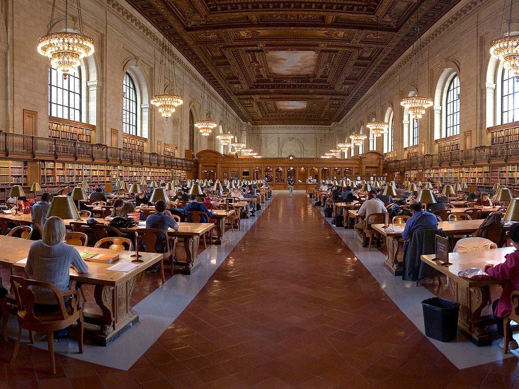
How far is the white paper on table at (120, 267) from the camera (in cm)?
351.6
